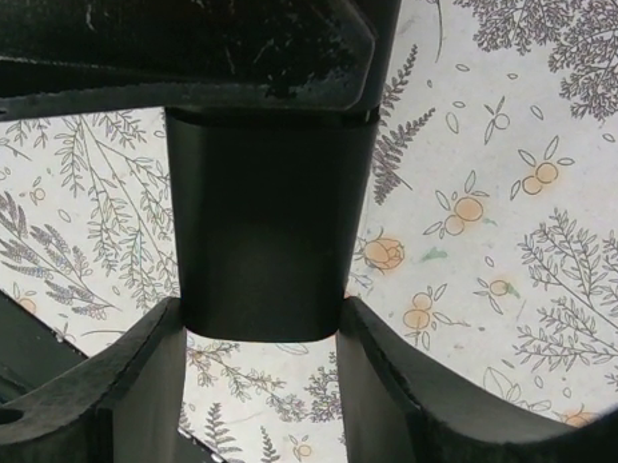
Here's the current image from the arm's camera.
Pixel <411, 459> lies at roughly 69 mm from the camera.
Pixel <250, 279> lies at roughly 123 mm from the camera.
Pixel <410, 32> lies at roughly 251 mm from the camera.
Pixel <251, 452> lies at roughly 328 mm from the camera.
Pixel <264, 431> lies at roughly 322 mm from the camera.
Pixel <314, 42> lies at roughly 85 mm from the camera.
